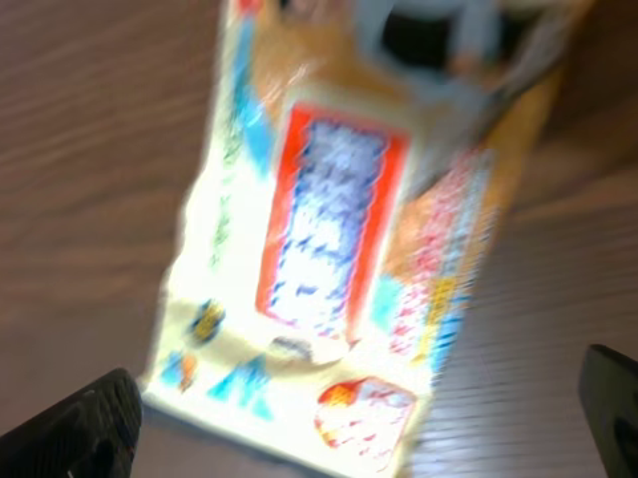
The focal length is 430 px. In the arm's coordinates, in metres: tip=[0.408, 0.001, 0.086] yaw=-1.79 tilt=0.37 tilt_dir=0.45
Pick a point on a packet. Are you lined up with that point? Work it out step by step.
Packet: at (384, 93)
Where the gripper would land: (389, 310)
Offset right in the picture: about -0.002 m
Offset up in the picture: about 0.074 m
Picture right, in the arm's axes = (cos(yaw), sin(yaw)) = (cos(-1.79), sin(-1.79)) = (-0.217, -0.976)
Picture up, in the arm's axes = (-sin(yaw), cos(yaw)) = (0.976, -0.217)
Move = offset right * picture right + offset up * picture up = -0.002 * (-0.217, -0.976) + 0.074 * (0.976, -0.217) = (0.073, -0.014) m
Goal = tip + move = (0.408, 0.001) + (0.073, -0.014) = (0.481, -0.013) m
Length of the move = sqrt(0.073^2 + (-0.014)^2) = 0.074 m
Lined up (within 0.02 m)? 0.074 >= 0.02, so no
